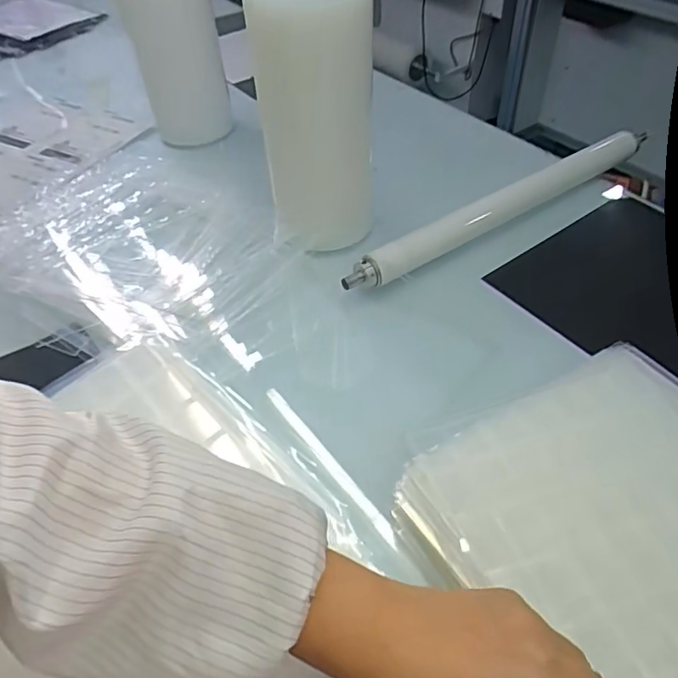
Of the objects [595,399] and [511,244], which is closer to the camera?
[595,399]

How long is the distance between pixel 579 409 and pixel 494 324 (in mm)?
197

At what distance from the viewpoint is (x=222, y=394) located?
50.8 cm

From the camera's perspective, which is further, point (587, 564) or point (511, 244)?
point (511, 244)

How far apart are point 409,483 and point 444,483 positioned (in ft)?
0.088

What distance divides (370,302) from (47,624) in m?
0.482

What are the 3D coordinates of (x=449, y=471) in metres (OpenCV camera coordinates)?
(0.084, 0.100, 0.422)

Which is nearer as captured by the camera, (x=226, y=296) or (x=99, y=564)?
(x=99, y=564)

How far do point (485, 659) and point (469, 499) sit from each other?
0.538ft

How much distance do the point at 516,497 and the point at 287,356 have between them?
0.300 metres

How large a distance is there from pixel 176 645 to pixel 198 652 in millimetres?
10

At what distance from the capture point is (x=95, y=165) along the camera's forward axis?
0.943 meters

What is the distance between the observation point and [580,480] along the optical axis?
42.0cm

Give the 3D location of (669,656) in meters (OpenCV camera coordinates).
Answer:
(0.193, 0.185, 0.324)

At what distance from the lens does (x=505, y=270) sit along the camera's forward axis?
73.5 cm

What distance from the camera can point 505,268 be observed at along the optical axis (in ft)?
2.418

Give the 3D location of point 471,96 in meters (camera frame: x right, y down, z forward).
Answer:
(0.609, -1.111, 2.549)

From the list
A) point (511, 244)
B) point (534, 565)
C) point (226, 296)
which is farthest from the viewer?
point (511, 244)

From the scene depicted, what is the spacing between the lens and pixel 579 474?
0.423 metres

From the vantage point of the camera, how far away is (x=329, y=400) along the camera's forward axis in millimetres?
599

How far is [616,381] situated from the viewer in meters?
0.492

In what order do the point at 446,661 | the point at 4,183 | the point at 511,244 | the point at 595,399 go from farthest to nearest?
the point at 4,183
the point at 511,244
the point at 595,399
the point at 446,661

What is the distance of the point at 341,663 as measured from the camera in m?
0.255
